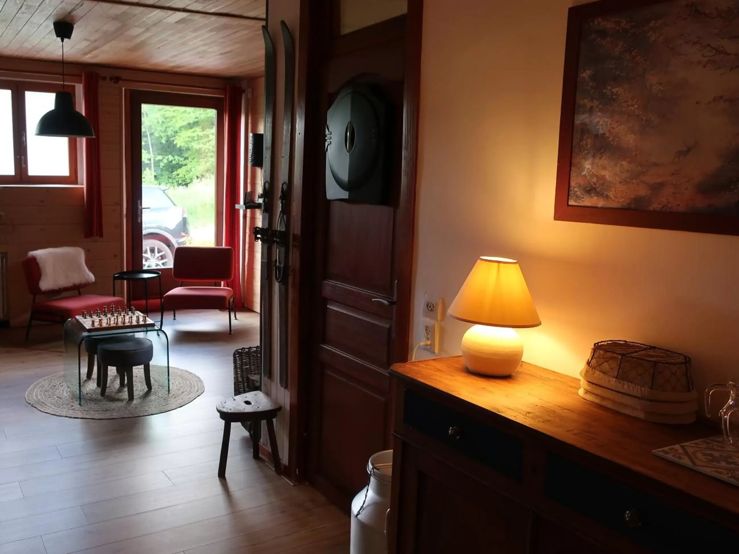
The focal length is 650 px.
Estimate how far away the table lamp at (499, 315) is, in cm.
185.7
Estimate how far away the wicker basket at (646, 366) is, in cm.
153.7
